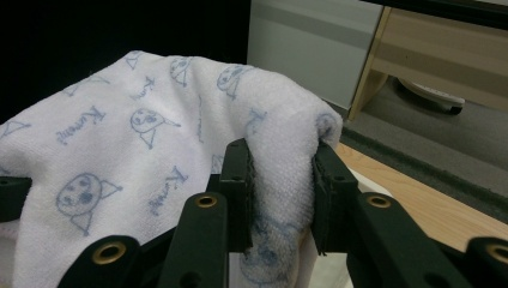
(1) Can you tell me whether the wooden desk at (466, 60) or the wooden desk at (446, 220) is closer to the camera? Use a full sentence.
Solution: Of the wooden desk at (466, 60) and the wooden desk at (446, 220), the lower depth value goes to the wooden desk at (446, 220).
